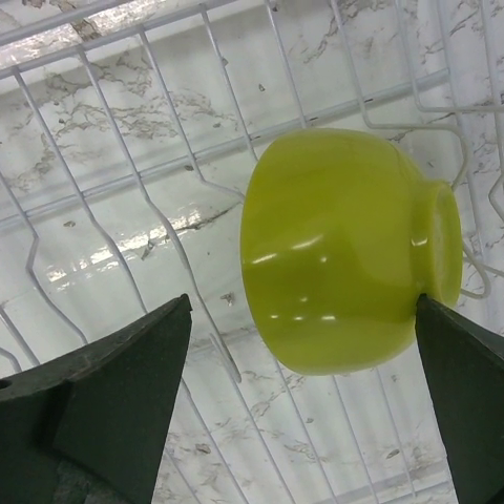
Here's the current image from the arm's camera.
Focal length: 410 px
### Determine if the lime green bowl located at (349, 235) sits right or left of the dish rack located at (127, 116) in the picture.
right

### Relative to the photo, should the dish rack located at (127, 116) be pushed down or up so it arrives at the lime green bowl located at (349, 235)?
down

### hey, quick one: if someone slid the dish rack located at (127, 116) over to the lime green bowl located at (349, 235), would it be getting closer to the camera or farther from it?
closer

